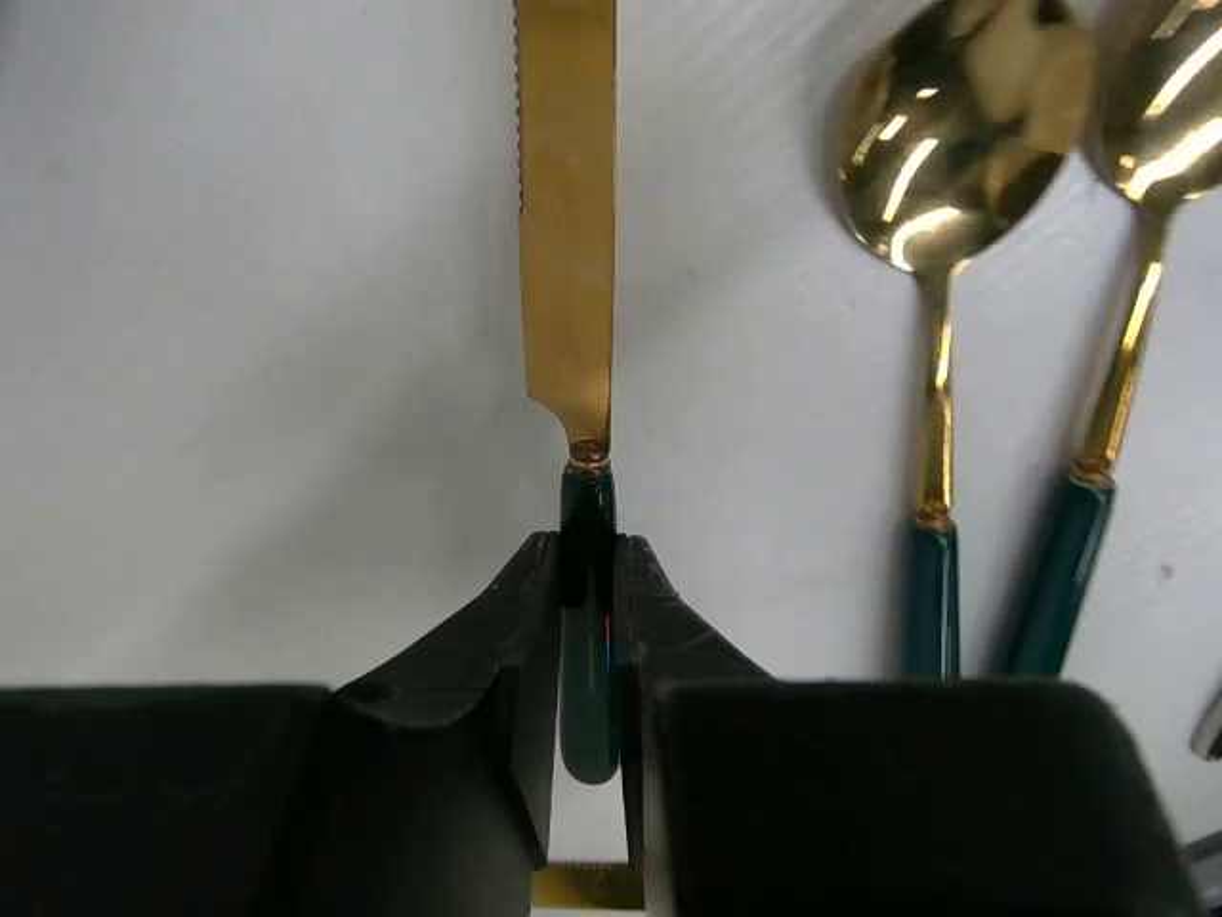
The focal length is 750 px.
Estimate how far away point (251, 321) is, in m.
0.143
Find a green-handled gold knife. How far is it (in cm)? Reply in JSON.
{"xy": [566, 37], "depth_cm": 10.0}
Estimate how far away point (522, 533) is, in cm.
17.0
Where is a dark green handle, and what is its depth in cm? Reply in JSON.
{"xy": [1066, 553], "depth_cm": 16.6}
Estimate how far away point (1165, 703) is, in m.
0.203
